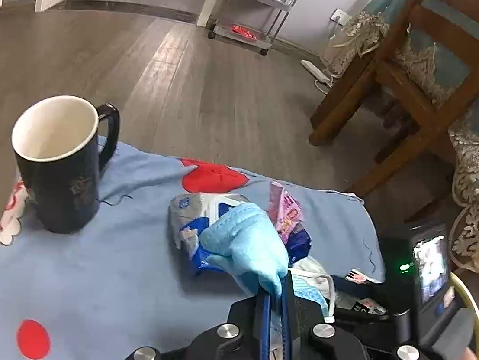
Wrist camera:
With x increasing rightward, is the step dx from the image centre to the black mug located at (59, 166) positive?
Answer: No
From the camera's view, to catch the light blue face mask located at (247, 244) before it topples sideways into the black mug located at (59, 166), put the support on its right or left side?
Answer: Left
